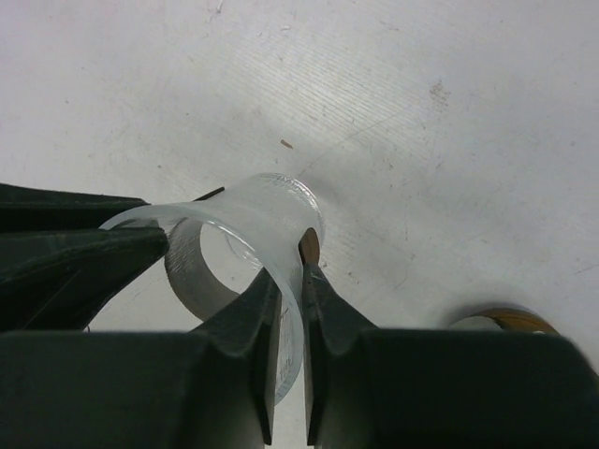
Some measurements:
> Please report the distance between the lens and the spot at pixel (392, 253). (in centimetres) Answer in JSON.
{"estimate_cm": 32.3}
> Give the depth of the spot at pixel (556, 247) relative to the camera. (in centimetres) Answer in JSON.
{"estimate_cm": 29.7}
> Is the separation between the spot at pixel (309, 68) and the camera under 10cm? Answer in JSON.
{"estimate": false}
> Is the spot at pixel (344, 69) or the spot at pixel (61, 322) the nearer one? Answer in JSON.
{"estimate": "spot at pixel (61, 322)"}
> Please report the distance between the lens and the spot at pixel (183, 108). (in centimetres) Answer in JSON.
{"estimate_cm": 33.0}
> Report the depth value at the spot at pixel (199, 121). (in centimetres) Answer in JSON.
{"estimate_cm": 32.9}
